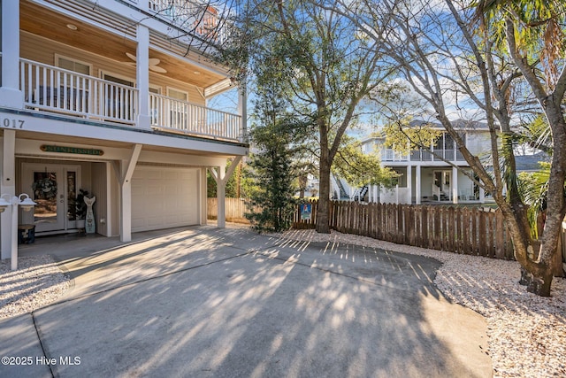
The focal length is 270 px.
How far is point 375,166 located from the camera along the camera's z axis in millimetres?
9445

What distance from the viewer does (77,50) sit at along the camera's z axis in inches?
314

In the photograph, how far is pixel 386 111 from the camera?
8.89 m

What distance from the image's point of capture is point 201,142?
27.2ft

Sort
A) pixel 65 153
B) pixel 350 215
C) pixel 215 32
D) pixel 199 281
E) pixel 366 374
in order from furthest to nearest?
pixel 350 215 > pixel 65 153 > pixel 199 281 > pixel 215 32 > pixel 366 374

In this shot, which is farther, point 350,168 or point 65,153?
point 350,168

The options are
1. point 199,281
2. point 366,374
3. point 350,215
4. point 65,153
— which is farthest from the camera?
point 350,215

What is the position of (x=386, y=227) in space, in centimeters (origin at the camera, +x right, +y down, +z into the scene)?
(294, 109, 785)

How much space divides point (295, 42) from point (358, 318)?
5.94 m

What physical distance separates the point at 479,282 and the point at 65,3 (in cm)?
984

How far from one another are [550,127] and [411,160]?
15.4 m

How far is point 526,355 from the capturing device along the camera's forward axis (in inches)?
101

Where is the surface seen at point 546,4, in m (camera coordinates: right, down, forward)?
(3.32, -2.32, 3.46)

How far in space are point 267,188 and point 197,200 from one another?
12.4ft

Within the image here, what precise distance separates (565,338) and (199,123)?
8670 mm

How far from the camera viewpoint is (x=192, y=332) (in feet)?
9.77

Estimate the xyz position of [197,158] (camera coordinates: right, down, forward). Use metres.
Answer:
(-3.05, -1.11, 9.83)

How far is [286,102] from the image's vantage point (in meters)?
9.21

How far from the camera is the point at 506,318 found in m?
3.30

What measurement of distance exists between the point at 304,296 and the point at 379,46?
204 inches

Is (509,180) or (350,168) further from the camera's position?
(350,168)

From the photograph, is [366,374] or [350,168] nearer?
[366,374]

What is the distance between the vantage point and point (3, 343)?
2736 mm
